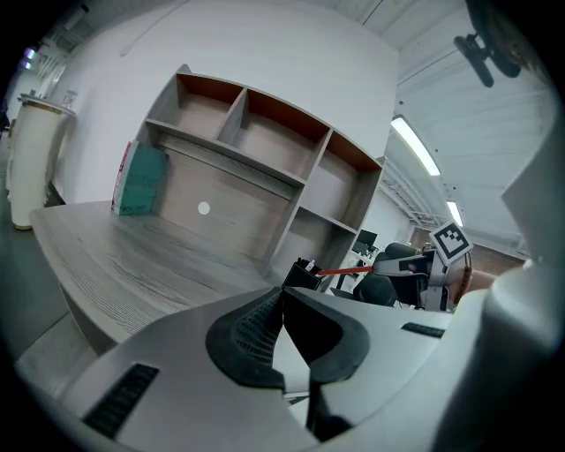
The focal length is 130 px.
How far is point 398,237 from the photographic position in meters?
3.790

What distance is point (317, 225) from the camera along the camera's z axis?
56.6 cm

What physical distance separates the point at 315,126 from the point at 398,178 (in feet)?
10.428

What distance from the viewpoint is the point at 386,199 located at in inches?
135.01

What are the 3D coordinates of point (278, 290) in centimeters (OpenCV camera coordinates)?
(-0.2, 5.3, 9.9)

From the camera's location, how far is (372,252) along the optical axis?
8.480 feet

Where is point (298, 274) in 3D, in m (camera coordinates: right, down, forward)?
(0.047, 0.135, 0.340)

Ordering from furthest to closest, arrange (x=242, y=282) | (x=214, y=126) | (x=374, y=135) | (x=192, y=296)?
(x=374, y=135), (x=214, y=126), (x=242, y=282), (x=192, y=296)

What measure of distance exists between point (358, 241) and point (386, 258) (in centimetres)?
202.1

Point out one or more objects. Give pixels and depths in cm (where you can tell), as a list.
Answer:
- white cylinder (31,159)
- red pen (341,271): 28.8 cm
- pen holder (301,274): 33.7 cm

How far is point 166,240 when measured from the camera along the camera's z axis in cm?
34.5

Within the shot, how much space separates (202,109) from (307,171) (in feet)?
1.659

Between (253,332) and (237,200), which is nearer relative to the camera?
(253,332)

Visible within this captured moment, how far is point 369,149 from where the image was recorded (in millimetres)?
532

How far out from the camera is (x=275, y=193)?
509 mm

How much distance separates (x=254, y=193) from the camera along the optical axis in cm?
50.1

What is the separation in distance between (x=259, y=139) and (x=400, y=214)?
519.5 cm

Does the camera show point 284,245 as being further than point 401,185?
No
